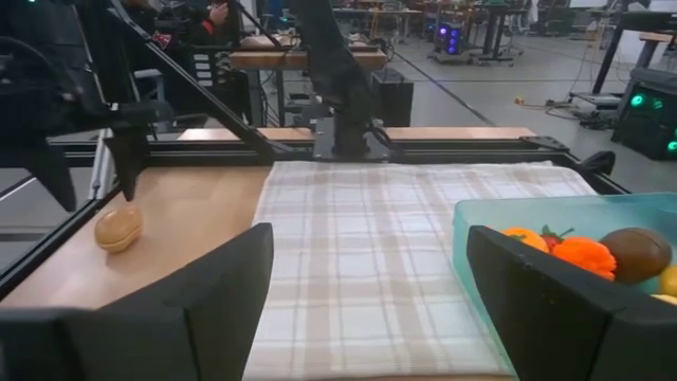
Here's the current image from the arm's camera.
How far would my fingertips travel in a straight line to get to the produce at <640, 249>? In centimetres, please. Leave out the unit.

34.9

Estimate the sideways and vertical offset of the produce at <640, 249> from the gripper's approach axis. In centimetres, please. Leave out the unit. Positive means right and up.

27.6, -11.0

